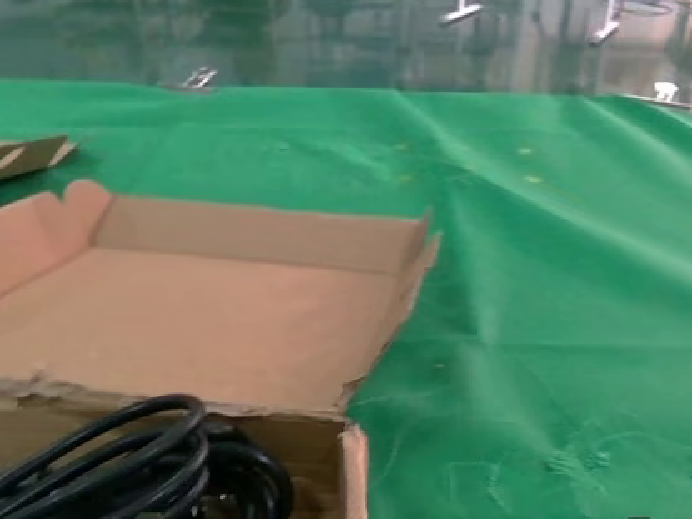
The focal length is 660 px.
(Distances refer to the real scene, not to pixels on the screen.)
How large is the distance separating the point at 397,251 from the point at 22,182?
0.33 metres

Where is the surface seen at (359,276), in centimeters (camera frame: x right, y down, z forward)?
(0.9, 1.1, 41.7)

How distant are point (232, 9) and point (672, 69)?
258.6 cm

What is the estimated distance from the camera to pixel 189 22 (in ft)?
12.77

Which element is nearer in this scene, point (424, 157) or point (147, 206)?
point (147, 206)

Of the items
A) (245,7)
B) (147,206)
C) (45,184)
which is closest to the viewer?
(147,206)

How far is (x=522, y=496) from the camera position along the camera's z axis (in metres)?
0.28

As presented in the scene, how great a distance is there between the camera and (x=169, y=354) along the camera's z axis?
319mm

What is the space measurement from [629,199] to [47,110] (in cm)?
58.4

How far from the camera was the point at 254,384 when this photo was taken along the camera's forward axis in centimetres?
28.9

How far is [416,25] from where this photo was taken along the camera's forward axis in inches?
144.77

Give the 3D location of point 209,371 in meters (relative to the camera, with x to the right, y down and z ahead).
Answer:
(-0.063, 0.051, 0.303)

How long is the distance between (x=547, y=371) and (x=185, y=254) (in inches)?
9.95

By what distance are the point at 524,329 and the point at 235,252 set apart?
0.20 metres

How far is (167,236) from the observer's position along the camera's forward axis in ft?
1.53

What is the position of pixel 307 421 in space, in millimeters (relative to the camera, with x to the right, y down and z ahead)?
(-15, 65, 261)

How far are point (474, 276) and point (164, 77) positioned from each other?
9.884ft

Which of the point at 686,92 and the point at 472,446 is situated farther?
the point at 686,92

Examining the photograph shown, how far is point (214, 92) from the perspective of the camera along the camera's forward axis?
731 millimetres

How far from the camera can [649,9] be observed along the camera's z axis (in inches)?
150.19

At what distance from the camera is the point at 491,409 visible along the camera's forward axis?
0.32m

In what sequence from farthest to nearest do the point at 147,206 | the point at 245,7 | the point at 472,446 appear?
the point at 245,7 → the point at 147,206 → the point at 472,446

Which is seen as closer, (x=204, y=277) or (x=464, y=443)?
(x=464, y=443)
